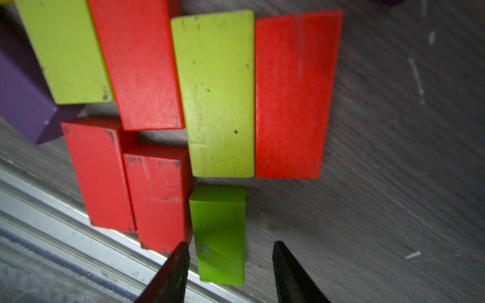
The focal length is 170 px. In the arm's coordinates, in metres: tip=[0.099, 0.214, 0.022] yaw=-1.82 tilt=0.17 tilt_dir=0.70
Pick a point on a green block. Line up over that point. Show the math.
Green block: pixel (217, 218)
Where the gripper would land: (235, 248)
Gap right in the image ≈ -0.010 m
Gap up in the image ≈ 0.019 m
Image right, in the arm's axes = (cos(yaw), sin(yaw)) = (cos(-1.82), sin(-1.82)) = (-0.247, -0.969)
Image up, in the arm's axes = (-sin(yaw), cos(yaw)) = (0.969, -0.247)
Move = gap right × image right + gap up × image up = -0.010 × (-0.247, -0.969) + 0.019 × (0.969, -0.247) = (0.021, 0.005) m
Target = tip + move = (0.099, 0.214) + (0.021, 0.005) = (0.120, 0.219) m
Length of the move = √(0.021² + 0.005²) = 0.022 m
Lined up before moving (within 0.02 m)? 0.022 ≥ 0.02, so no
